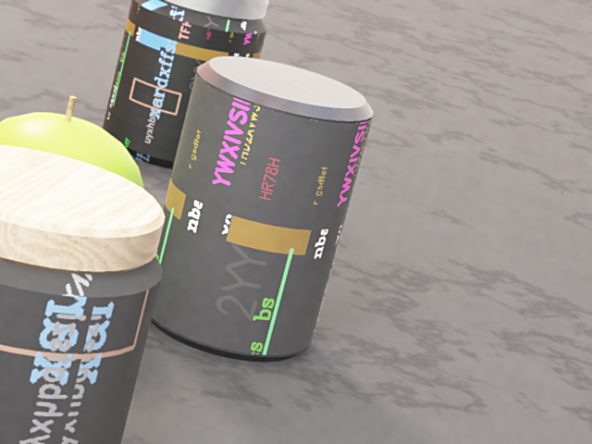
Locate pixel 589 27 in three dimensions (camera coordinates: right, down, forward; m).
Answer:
(0.296, -0.196, 1.931)

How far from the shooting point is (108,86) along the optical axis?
1173 millimetres

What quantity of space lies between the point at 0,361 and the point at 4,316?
1.4 centimetres

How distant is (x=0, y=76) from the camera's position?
3.704ft

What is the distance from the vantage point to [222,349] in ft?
2.536

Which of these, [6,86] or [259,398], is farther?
[6,86]

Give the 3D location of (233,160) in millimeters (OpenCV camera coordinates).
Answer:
(-25, -24, 754)

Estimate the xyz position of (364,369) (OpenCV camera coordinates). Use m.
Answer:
(0.029, 0.062, 0.806)

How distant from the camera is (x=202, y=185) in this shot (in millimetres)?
763

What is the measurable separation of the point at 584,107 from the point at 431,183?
1.289ft

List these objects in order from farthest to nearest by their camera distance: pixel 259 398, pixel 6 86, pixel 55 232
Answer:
pixel 6 86 → pixel 259 398 → pixel 55 232

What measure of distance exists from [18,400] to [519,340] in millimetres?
370

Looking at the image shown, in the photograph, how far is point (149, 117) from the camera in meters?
1.016

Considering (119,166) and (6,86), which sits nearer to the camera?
(119,166)

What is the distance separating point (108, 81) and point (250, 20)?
0.191 meters

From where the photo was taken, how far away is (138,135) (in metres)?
1.021

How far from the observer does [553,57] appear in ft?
5.562

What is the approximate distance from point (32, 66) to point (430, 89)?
358mm

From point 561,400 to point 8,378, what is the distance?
1.075 feet

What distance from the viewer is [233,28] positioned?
1.008 metres

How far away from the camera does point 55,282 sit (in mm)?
572

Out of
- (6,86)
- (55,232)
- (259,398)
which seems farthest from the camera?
(6,86)
